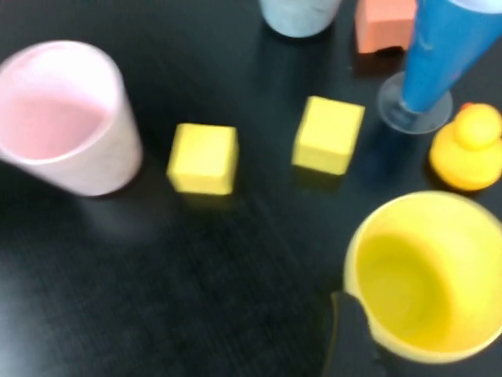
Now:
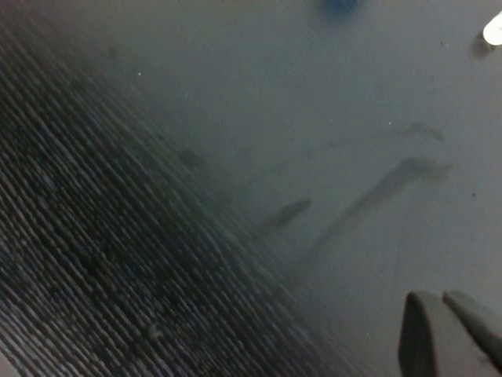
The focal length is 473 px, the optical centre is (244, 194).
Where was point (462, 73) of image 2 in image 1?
out of view
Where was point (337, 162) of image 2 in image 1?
out of view
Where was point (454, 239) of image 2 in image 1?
out of view
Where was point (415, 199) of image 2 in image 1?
out of view
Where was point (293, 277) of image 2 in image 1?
out of view
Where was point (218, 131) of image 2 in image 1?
out of view
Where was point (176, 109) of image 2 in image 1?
out of view
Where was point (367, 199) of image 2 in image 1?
out of view
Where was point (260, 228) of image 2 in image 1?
out of view
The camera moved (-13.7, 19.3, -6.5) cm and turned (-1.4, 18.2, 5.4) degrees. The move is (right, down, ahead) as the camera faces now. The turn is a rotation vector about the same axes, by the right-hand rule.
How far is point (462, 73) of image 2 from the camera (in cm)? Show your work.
In image 1: out of view, so can't triangulate
Depth by eye ≈ 35.5 cm
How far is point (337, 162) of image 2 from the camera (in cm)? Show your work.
In image 1: out of view, so can't triangulate
Depth by eye ≈ 30.4 cm
